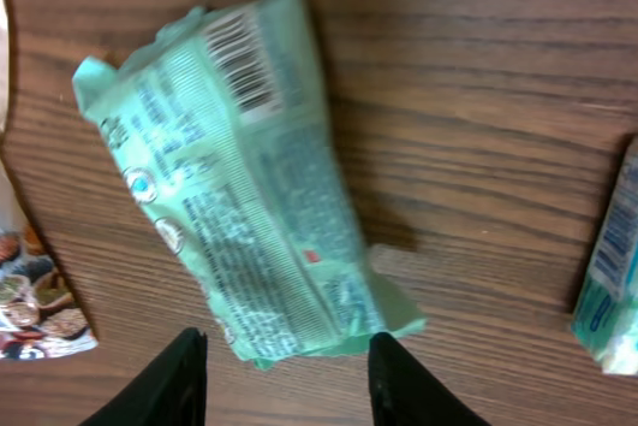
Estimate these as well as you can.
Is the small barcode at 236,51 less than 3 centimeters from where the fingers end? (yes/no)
No.
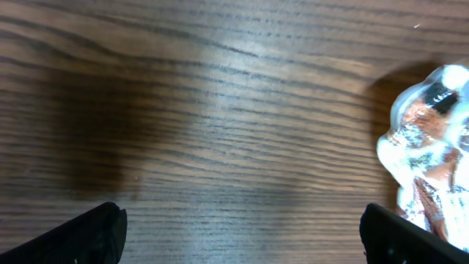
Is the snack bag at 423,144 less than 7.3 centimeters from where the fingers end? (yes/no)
No.
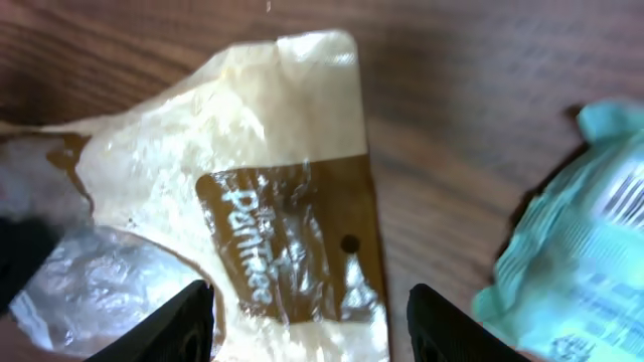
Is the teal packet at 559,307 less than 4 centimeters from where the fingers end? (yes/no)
No.
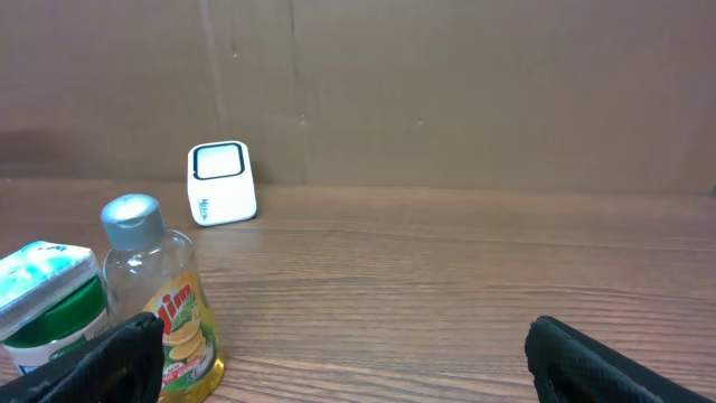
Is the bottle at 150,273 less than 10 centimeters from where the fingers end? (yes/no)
No.
